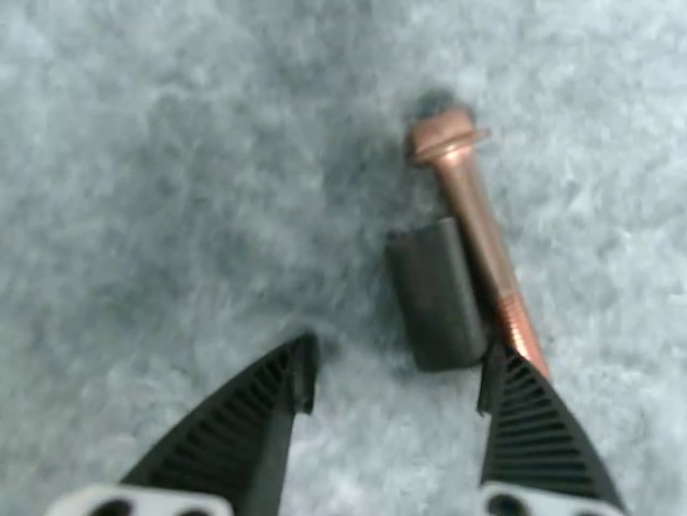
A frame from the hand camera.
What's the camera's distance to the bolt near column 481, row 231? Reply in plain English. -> I'd say 11.2 cm.
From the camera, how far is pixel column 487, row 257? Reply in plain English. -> 11.3 cm from the camera.
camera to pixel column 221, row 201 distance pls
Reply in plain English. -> Roughly 11.2 cm from the viewpoint.
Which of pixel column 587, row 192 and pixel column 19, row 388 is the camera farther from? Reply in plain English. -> The more distant is pixel column 587, row 192.
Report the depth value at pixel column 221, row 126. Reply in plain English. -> 11.3 cm or so.
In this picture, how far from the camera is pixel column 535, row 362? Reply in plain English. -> I'd say 11.5 cm.
